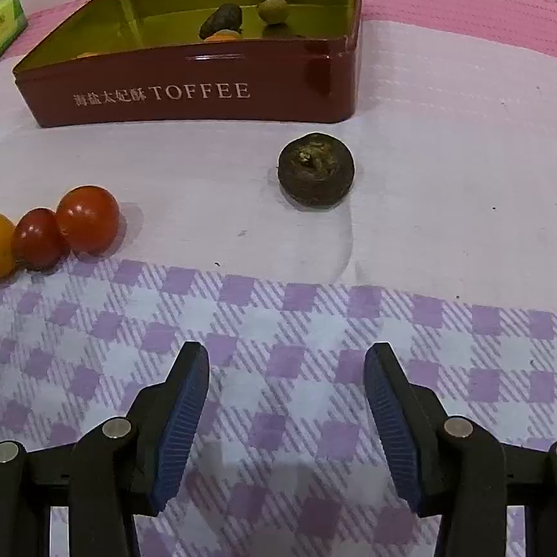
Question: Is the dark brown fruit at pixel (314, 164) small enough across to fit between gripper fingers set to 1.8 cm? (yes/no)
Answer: No

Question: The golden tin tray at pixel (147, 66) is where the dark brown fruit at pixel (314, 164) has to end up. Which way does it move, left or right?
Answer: Left

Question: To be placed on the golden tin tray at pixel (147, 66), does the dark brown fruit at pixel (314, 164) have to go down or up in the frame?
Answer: Up

